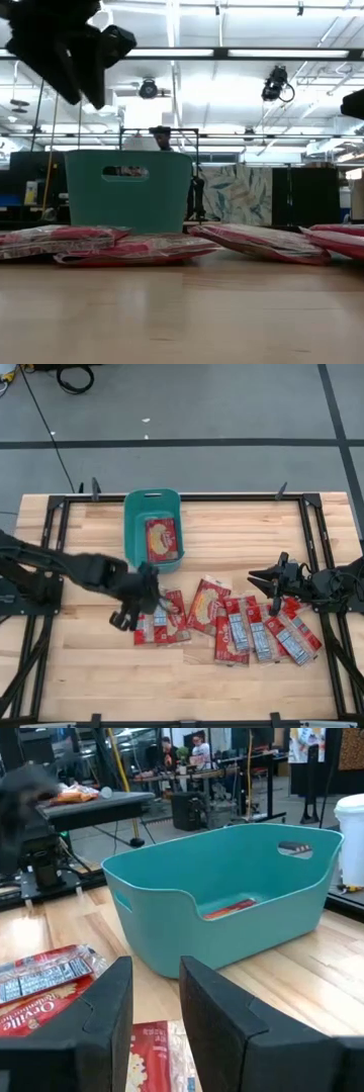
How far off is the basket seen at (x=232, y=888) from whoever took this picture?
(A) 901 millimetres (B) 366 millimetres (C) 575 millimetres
(C) 575 millimetres

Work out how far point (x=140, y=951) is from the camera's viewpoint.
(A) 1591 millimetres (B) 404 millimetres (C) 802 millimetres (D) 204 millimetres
(B) 404 millimetres

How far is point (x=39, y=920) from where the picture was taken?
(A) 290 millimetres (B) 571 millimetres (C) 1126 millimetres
(B) 571 millimetres

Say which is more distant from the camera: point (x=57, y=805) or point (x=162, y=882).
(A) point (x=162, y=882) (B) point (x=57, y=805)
(B) point (x=57, y=805)

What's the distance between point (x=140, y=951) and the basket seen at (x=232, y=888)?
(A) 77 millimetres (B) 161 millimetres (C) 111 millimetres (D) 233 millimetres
(D) 233 millimetres

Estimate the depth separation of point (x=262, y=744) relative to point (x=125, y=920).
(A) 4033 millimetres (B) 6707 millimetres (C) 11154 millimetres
(A) 4033 millimetres

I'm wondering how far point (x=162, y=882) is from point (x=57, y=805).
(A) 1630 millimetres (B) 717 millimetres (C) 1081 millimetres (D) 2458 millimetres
(B) 717 millimetres

